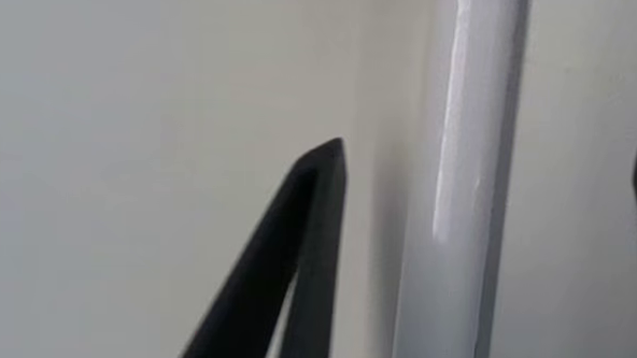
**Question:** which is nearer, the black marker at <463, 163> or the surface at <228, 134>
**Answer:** the black marker at <463, 163>

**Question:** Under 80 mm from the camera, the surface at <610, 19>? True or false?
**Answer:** false

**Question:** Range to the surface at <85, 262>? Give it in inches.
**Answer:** 7.8 in

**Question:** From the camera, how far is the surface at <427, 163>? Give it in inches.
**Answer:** 5.4 in

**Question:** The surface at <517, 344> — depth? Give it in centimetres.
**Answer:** 14.1 cm

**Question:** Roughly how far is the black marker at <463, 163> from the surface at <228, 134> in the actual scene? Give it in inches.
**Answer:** 2.6 in

